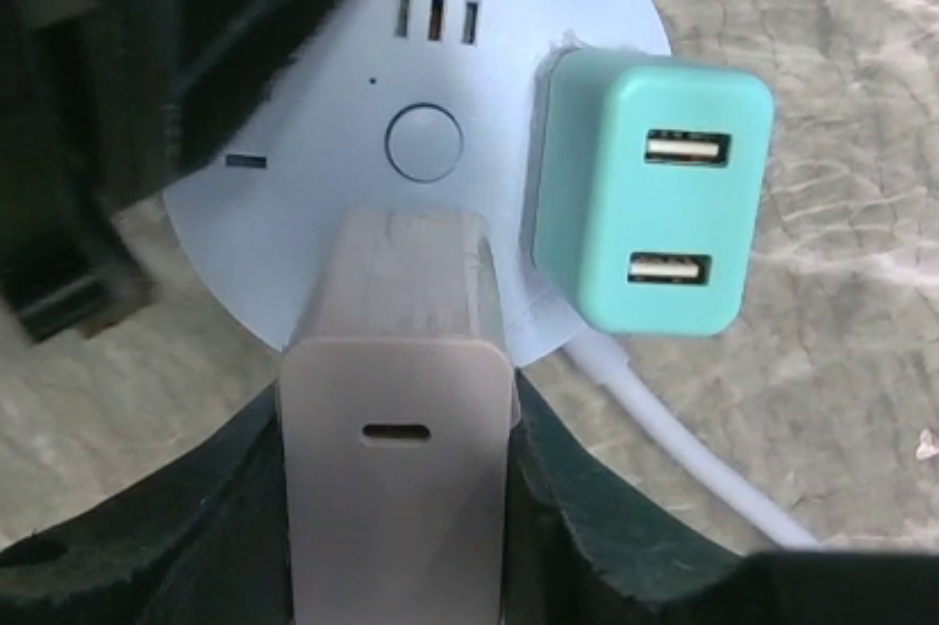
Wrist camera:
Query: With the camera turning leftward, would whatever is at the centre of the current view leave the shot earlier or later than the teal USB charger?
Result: later
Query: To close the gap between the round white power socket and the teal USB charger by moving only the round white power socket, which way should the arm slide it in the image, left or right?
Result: right
